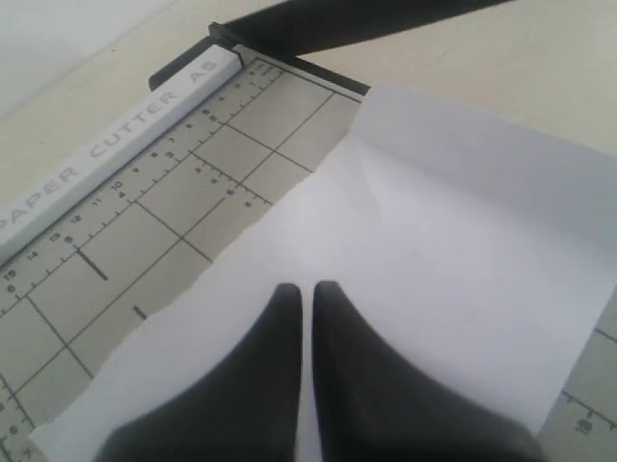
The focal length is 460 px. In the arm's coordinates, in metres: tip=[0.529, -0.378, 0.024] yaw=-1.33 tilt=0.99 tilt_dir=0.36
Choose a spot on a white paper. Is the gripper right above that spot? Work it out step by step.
White paper: pixel (461, 223)
Going straight down, the gripper lands at: (311, 346)
Error right in the picture ≈ 0.050 m
Error up in the picture ≈ 0.039 m
Picture right, in the arm's axes = (cos(yaw), sin(yaw)) = (cos(-1.33), sin(-1.33)) = (0.238, -0.971)
Picture up, in the arm's axes = (-sin(yaw), cos(yaw)) = (0.971, 0.238)
Move = error right × picture right + error up × picture up = 0.050 × (0.238, -0.971) + 0.039 × (0.971, 0.238) = (0.050, -0.039) m
Goal = tip + move = (0.529, -0.378) + (0.050, -0.039) = (0.579, -0.417) m
Distance to move = √(0.050² + (-0.039)²) = 0.063 m
Lined up (within 0.02 m)? 0.063 ≥ 0.02, so no
